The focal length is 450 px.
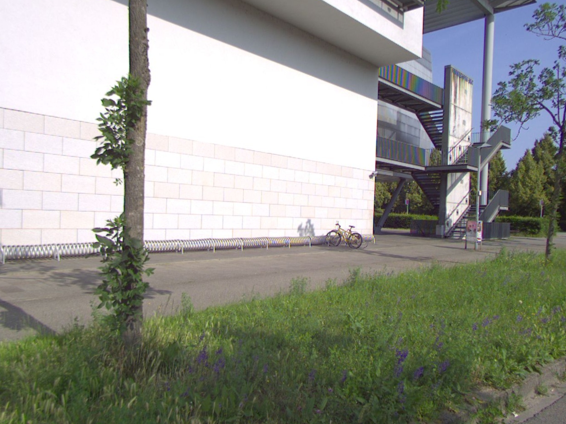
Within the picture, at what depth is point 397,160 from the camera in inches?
1004

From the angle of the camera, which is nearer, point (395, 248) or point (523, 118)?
point (523, 118)

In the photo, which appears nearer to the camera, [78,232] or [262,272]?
[262,272]

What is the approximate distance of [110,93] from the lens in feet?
11.3

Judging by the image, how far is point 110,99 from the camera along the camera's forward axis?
344cm

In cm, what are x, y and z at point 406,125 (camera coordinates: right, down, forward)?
(875, -586, 3292)

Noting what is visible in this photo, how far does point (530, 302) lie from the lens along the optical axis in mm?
6796

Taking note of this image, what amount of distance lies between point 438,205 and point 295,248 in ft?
67.2

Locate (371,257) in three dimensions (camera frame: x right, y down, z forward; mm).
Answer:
(2849, 1407, 14913)

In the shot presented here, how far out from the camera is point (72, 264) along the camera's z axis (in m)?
10.0

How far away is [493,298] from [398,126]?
86.3 feet

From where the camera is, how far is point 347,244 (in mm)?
19360

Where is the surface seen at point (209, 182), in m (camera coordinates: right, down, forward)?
(-2.46, -0.94, 15.01)

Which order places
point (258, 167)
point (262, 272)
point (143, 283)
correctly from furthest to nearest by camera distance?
point (258, 167) → point (262, 272) → point (143, 283)

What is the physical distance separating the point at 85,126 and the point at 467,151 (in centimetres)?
2564

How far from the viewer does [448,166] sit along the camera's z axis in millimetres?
28368

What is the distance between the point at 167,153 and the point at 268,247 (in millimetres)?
4859

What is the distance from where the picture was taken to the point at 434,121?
1273 inches

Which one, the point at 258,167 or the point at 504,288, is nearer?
the point at 504,288

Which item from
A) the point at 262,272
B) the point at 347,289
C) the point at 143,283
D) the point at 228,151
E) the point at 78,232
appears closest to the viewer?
the point at 347,289

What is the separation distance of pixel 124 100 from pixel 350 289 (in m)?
4.63

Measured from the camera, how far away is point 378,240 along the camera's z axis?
22.9 meters

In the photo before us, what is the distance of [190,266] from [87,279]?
9.09 ft
